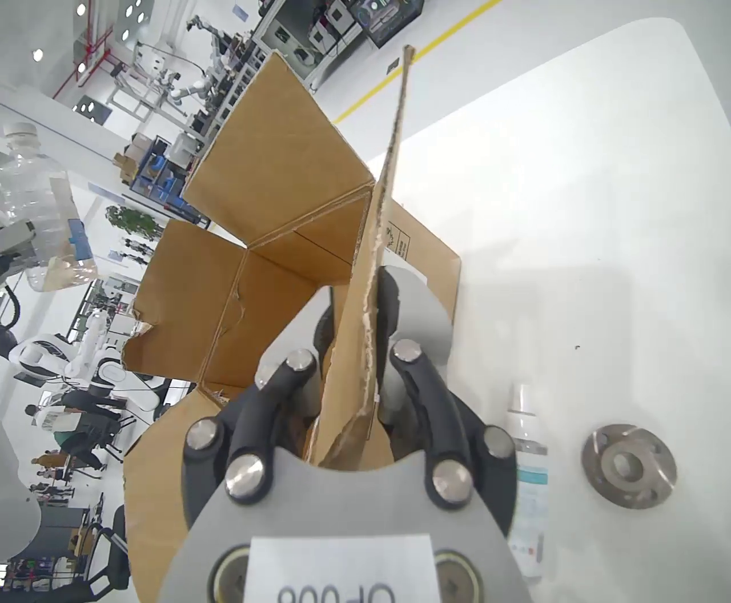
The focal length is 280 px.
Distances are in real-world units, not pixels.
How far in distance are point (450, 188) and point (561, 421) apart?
313mm

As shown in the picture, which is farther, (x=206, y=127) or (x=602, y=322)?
(x=206, y=127)

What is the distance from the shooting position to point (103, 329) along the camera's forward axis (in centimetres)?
177.0

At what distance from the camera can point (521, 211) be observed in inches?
11.90

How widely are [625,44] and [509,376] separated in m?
0.40

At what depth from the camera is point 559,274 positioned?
0.830ft

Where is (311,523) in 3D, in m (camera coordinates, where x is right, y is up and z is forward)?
(-0.008, -0.043, 0.050)

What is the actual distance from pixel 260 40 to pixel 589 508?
167.65 inches

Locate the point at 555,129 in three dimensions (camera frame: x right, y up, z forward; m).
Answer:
(0.234, 0.192, 0.301)

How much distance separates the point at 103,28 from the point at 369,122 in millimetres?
6469

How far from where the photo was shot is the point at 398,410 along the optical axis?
0.08 meters

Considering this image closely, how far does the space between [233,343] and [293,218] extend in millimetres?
228

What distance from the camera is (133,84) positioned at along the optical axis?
4447 millimetres

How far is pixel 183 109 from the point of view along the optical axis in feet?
15.44

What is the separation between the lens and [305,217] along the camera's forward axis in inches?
13.07

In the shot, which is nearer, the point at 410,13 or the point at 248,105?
the point at 248,105

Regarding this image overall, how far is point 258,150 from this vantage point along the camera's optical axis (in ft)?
0.86

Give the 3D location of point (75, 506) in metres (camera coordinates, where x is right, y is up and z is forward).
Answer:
(-4.223, -3.217, 3.702)

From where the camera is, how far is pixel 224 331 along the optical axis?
1.404 ft

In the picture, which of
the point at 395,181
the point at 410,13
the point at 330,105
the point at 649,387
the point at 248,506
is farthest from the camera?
the point at 330,105

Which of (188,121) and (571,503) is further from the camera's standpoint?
(188,121)

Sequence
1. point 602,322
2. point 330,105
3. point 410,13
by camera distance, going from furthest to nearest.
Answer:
point 330,105, point 410,13, point 602,322

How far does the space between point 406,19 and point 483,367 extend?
3.05 m
